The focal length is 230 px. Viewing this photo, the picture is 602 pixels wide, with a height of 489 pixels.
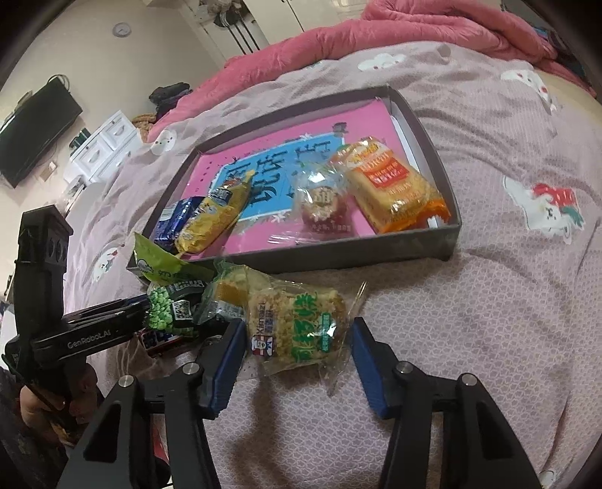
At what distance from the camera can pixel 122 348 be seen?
0.19 m

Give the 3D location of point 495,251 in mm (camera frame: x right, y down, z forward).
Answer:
(113, -7, 97)

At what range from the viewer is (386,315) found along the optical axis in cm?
11.9

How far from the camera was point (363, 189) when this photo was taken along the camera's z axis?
0.454 ft

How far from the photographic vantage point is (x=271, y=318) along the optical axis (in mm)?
109

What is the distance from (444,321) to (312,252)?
8.3 cm

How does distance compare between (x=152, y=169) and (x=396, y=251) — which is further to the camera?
(x=152, y=169)

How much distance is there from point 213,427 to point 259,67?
2.547 ft

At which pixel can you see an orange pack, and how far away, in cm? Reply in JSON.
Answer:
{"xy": [391, 187], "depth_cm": 12.4}

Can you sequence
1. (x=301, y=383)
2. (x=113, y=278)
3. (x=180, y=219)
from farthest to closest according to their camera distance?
1. (x=113, y=278)
2. (x=180, y=219)
3. (x=301, y=383)

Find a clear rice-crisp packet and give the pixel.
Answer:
(297, 323)

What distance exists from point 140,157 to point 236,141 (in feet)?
1.32

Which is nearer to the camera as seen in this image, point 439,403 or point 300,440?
point 439,403

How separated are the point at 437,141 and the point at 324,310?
18.6cm

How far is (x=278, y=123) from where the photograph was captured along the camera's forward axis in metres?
0.27

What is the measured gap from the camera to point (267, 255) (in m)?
0.14

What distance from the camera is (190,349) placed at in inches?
6.28

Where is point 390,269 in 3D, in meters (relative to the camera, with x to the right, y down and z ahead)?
(0.054, 0.004, 0.128)

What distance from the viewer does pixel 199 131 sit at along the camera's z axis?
0.40 meters
